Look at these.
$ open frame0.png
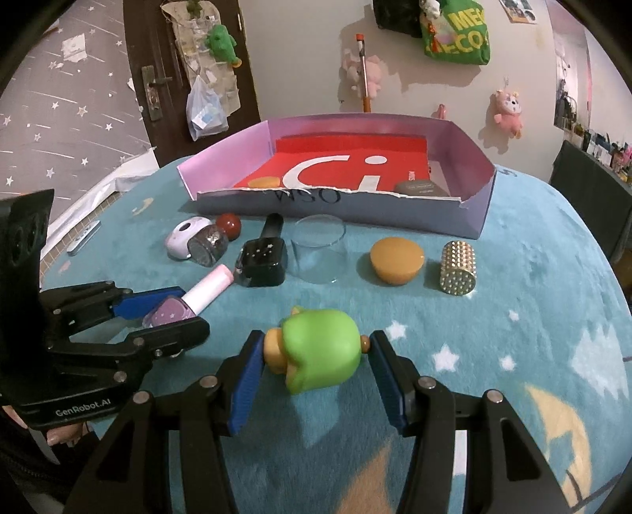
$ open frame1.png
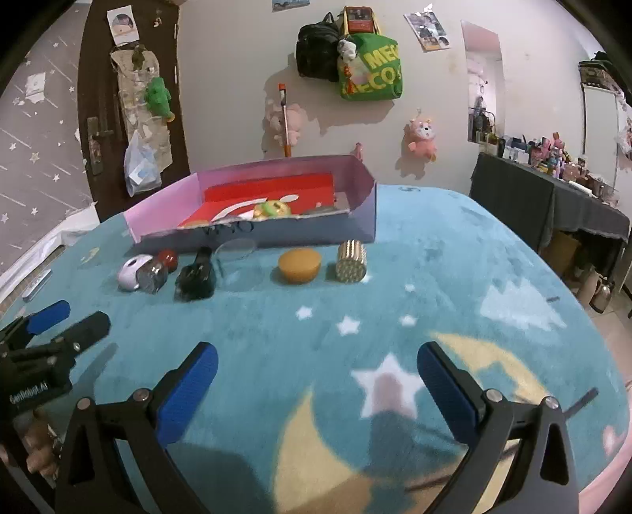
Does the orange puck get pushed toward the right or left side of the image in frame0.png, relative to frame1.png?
right

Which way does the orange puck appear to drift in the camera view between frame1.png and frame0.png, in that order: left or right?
right

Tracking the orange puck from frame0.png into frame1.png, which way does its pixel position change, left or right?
left

